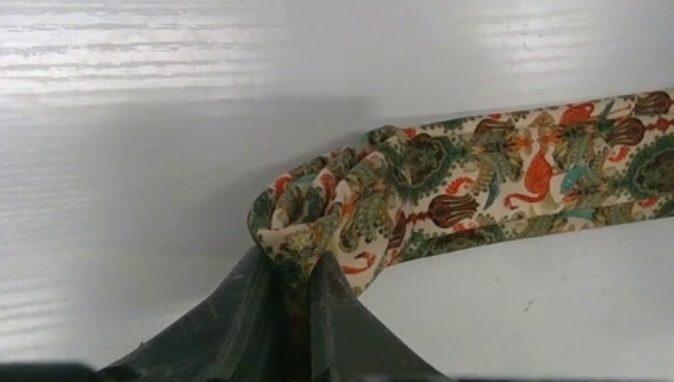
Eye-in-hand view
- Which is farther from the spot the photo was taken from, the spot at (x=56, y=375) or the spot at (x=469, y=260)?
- the spot at (x=469, y=260)
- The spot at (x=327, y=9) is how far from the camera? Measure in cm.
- approximately 20.6 cm
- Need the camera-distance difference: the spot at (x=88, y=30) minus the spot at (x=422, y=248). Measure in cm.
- approximately -3.6 cm
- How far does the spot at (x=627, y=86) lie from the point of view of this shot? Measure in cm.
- approximately 24.6 cm
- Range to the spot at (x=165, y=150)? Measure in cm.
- approximately 19.6 cm
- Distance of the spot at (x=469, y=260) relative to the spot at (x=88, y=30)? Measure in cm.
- approximately 15.7 cm
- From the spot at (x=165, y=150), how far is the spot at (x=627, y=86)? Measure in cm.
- approximately 18.1 cm
